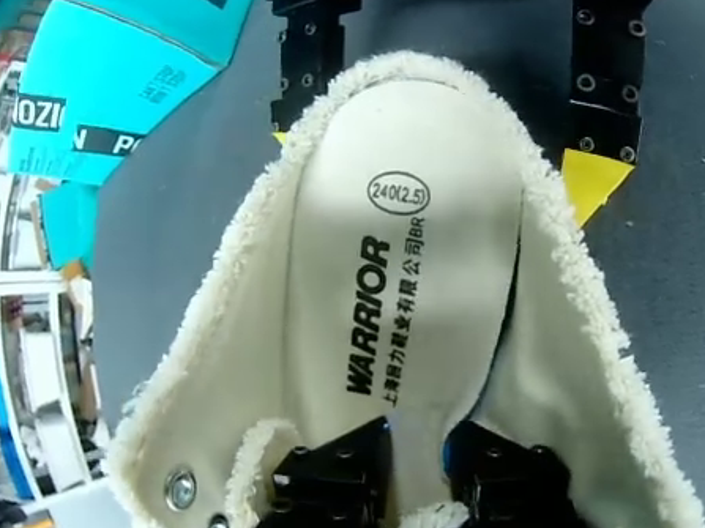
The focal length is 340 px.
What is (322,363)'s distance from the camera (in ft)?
0.330

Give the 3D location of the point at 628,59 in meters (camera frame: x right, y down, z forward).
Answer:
(0.063, -0.055, 0.050)

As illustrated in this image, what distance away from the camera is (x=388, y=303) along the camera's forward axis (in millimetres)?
94

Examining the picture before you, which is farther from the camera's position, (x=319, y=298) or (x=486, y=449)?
(x=319, y=298)

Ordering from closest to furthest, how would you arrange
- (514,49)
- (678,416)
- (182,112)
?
(678,416), (514,49), (182,112)

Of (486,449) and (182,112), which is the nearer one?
(486,449)

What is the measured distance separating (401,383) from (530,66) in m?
0.127

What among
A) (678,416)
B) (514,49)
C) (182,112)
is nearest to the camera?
(678,416)

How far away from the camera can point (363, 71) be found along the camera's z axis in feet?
0.270

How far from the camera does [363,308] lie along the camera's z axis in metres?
0.096

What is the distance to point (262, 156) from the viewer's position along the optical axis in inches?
6.62

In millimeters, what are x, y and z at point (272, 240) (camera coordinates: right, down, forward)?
(-24, -7, 96)

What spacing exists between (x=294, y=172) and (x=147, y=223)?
21.2 cm

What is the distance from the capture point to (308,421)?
0.335 ft

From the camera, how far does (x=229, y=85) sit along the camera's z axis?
7.82 inches

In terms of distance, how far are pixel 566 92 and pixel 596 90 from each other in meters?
0.046

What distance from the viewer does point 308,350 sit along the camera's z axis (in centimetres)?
10.1

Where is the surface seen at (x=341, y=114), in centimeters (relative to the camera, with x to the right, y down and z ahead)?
(-0.5, -4.3, 9.0)

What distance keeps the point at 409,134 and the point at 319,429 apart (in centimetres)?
9.5

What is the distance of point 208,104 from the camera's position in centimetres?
20.9

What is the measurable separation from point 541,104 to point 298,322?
0.114 meters

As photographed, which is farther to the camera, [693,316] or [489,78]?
[489,78]

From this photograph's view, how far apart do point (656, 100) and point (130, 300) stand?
14.61 inches
